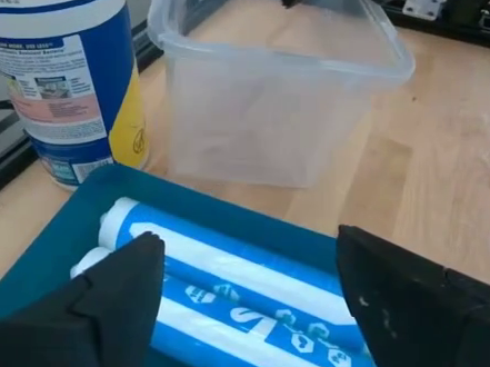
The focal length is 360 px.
Is the horizontal gap from the blue tray located at (x=46, y=260) to the right edge bigger than half the image width? -> yes
Pushing the blue tray located at (x=46, y=260) leftward: does that bring it nearer the image centre? -> no
Nudging the Lysol wipes located at (x=61, y=70) sideways with fingers on its left side in the camera's view: away from the gripper or toward the gripper? -> toward the gripper
